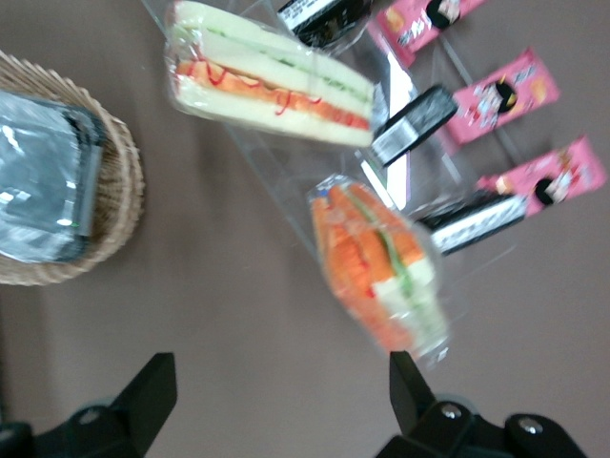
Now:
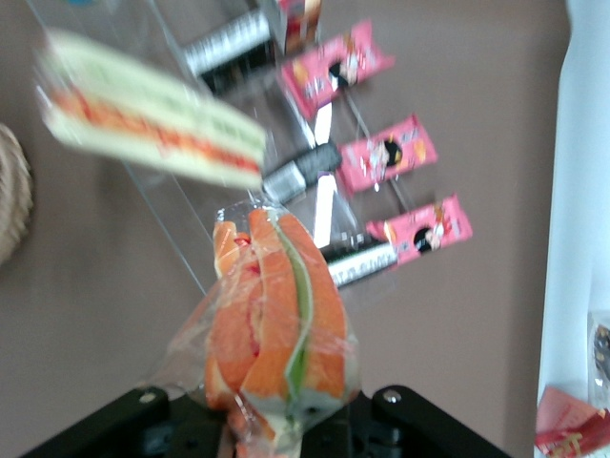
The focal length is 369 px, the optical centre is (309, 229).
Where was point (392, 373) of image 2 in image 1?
[507, 341]
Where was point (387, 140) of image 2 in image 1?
[498, 82]
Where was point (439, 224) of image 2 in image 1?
[566, 172]
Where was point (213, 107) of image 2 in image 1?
[322, 59]
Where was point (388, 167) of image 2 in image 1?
[500, 113]
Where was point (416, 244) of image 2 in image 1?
[538, 197]
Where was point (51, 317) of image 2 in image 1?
[169, 290]
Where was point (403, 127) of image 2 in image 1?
[517, 65]
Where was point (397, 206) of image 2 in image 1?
[507, 159]
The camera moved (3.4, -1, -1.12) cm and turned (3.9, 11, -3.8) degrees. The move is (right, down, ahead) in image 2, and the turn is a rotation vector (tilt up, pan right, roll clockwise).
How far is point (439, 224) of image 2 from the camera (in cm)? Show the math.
Match in image 1: (566, 172)
Lens distortion: small
Without the rotation = (566, 172) rotated by (-3.9, -11, 3.8) degrees = (473, 215)
Parallax in x = 473 - 439 = 34 px
Pixels from centre = 473 - 309 = 164 px
Depth = (focal length · move right - pixels from centre · move ahead) / parallax = (369 · 3.4 - 164 · (-1.12)) / 34 = (1254.6 - (-183.68)) / 34 = 1438.28 / 34 = 42.3 cm
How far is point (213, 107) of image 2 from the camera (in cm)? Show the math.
Match in image 1: (322, 59)
Lens distortion: small
Without the rotation = (322, 59) rotated by (-3.9, -11, 3.8) degrees = (262, 86)
Parallax in x = 262 - 213 = 49 px
Pixels from centre = 262 - 309 = -47 px
Depth = (focal length · move right - pixels from centre · move ahead) / parallax = (369 · 3.4 - (-47) · (-1.12)) / 49 = (1254.6 - 52.64) / 49 = 1201.96 / 49 = 24.5 cm
